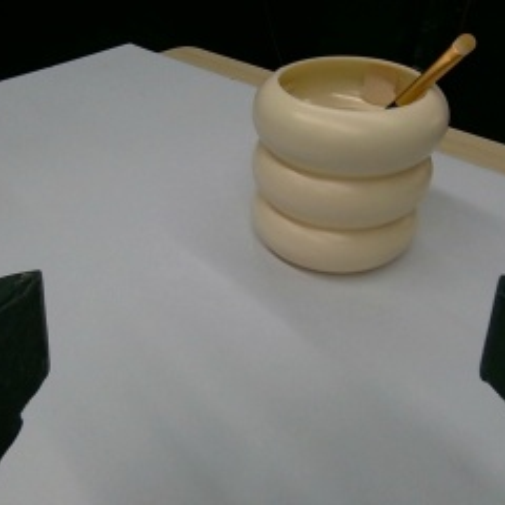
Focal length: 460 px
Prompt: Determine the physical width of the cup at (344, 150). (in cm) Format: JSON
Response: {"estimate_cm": 9.6}

